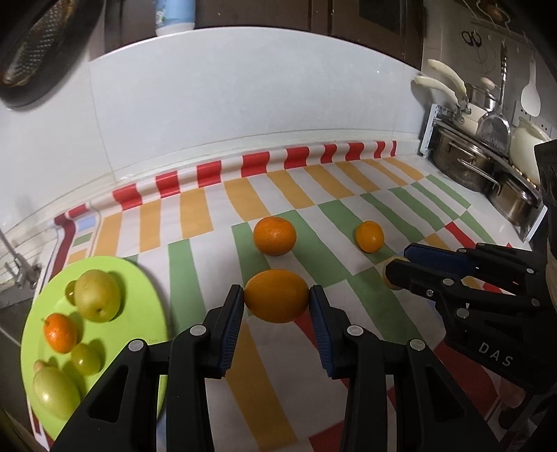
estimated width of the orange near (273, 233) (mm): 42
the orange near (273, 233) distance to camera (mm): 200
lens-to-green plate distance (mm): 146
the orange near (273, 233) → the green plate near (140, 317) length (mm): 145
